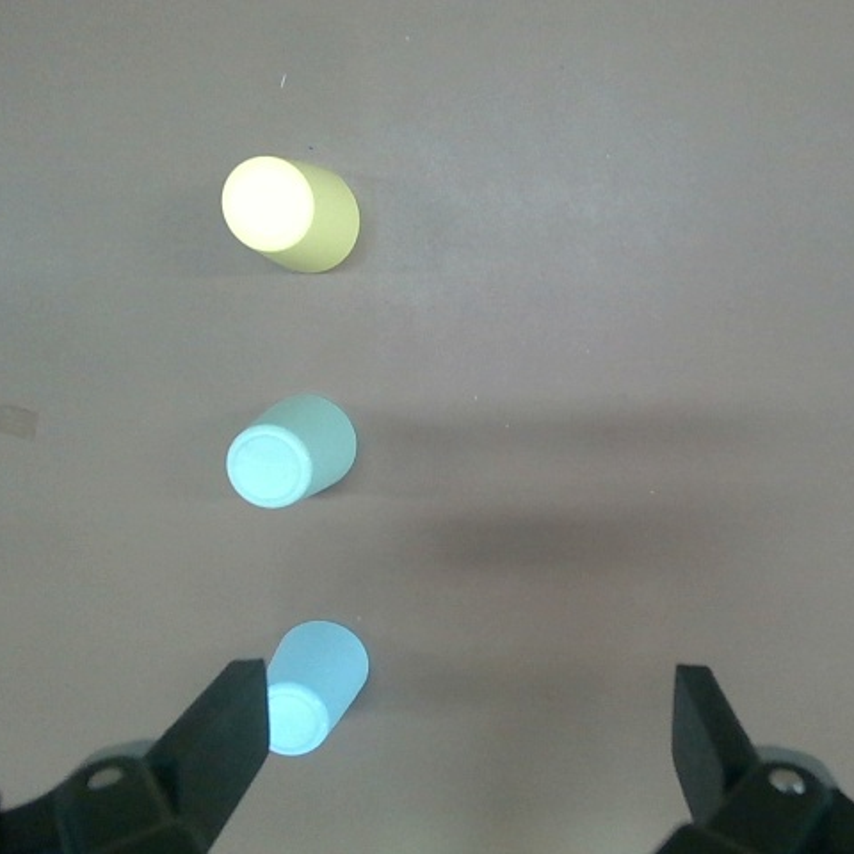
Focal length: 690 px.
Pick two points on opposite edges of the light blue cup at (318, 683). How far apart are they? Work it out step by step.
Actual size ≈ 9.8 cm
Opposite edges: (318, 621), (318, 746)
Size in the image = 746 - 621 = 125 px
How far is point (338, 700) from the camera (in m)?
0.50
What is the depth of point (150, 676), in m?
0.56
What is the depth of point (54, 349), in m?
0.52
